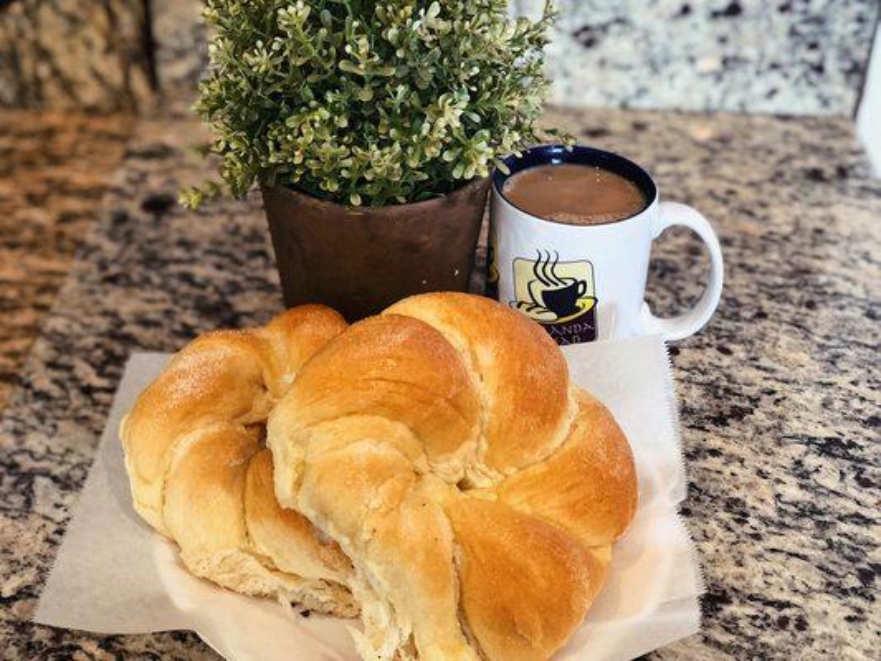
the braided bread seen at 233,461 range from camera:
72.9 cm
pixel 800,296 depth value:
95.2 cm
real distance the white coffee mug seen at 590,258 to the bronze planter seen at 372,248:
10.8 cm
